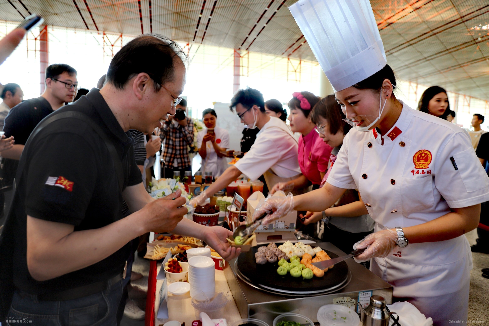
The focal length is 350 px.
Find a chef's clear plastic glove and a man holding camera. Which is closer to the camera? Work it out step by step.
Chef's clear plastic glove: pixel (376, 245), depth ≈ 108.4 cm
Man holding camera: pixel (177, 141), depth ≈ 388.3 cm
Comparison: 108.4 < 388.3
Closer: chef's clear plastic glove
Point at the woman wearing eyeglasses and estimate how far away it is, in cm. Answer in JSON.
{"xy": [349, 203], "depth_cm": 169.9}
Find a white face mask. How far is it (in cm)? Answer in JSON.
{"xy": [366, 118], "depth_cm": 120.6}
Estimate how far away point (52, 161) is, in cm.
79.8
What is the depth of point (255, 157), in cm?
217.5
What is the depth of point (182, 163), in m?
3.942
